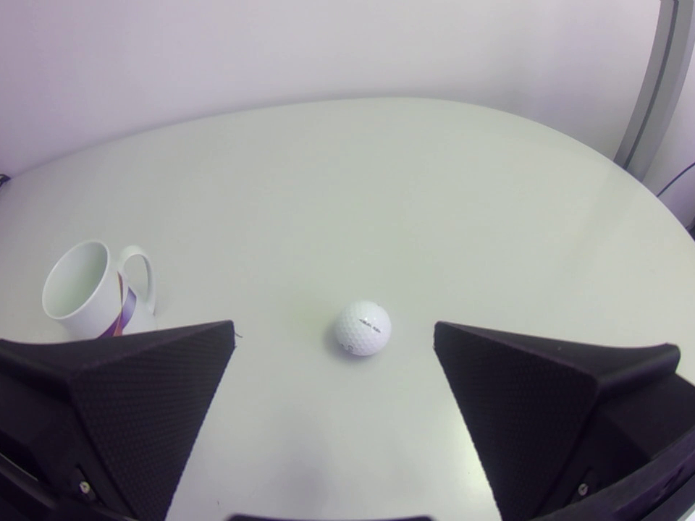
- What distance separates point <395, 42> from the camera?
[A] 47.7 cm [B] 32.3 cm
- [A]
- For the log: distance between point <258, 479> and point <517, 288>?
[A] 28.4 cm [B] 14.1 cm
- [A]
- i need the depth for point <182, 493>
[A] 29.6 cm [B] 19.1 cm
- [B]
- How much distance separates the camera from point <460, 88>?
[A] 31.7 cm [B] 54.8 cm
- [B]
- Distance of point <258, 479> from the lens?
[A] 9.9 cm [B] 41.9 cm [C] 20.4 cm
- [C]
